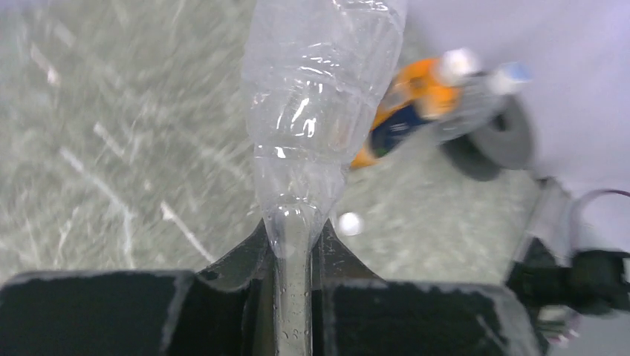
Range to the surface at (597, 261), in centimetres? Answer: 45.3 cm
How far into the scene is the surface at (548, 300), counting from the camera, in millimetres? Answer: 514 mm
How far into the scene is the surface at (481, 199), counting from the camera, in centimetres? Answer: 57.4 cm
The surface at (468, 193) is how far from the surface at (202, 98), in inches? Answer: 18.2 in
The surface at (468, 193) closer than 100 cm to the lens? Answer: yes
